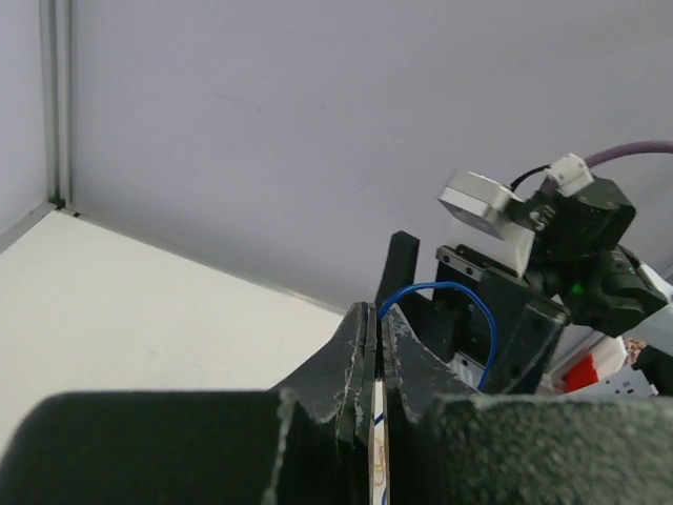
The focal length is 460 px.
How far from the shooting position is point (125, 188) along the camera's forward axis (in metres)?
0.818

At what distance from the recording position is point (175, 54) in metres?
0.661

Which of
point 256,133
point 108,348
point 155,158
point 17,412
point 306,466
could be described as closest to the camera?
point 306,466

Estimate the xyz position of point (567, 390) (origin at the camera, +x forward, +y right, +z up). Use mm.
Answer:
(911, 487, -292)

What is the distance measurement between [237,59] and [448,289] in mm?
484

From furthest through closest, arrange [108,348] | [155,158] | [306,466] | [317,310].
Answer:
[317,310]
[155,158]
[108,348]
[306,466]

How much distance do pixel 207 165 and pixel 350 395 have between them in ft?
2.425

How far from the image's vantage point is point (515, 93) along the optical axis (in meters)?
0.614

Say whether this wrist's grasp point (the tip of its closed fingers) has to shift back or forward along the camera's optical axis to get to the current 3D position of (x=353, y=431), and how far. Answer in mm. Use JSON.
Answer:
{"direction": "back", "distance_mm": 98}

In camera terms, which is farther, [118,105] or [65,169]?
[65,169]

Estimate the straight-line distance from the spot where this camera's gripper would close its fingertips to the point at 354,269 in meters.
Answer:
0.701

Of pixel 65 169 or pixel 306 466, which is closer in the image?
pixel 306 466

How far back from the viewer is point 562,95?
0.605 m

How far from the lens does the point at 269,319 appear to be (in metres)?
0.790

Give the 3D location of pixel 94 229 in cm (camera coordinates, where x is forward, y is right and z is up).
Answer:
(80.1, -40.0, 3.7)

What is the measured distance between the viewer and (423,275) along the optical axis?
827 mm

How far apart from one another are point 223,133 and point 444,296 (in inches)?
19.99

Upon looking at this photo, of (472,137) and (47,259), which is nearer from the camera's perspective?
(472,137)

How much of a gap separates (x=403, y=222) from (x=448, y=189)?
485mm

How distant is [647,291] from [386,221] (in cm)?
46.8

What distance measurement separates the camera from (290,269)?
87.1 cm

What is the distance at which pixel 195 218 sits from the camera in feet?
2.734

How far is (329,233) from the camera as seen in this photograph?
808mm

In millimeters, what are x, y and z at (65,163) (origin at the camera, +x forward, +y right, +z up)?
(796, -442, 146)

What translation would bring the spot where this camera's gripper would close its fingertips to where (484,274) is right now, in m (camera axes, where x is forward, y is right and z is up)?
(0.151, 0.085, 0.005)

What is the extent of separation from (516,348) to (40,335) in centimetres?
62.6

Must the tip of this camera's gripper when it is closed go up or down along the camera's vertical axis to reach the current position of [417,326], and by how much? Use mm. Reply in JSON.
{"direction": "down", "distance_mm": 39}
